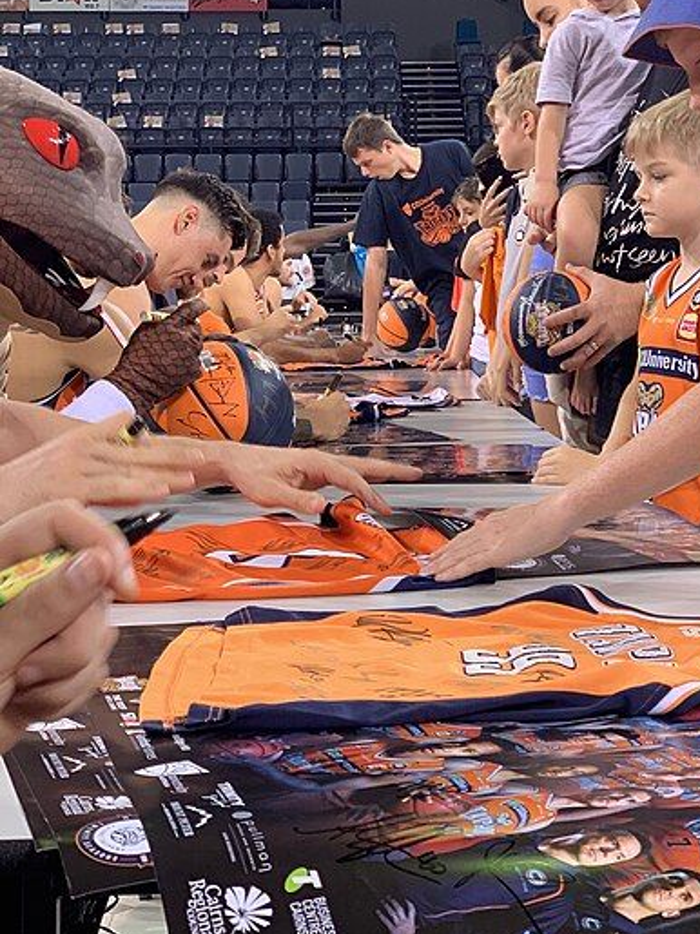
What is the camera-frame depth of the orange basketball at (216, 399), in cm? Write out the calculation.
Edges: (153, 416), (295, 416)
Real size parallel to the image plane ~ 22.3 cm
Size in the image = 295 - 153 = 142 px
Focal length ~ 1570 px
Depth = focal length * real size / size in the image = 1570 * 22.3 / 142 = 246.6 cm
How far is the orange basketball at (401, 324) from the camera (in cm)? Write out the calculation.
Edges: (409, 296), (409, 352)
Real size parallel to the image plane ~ 22.5 cm
Size in the image = 352 - 296 = 56 px
Depth = focal length * real size / size in the image = 1570 * 22.5 / 56 = 630.8 cm
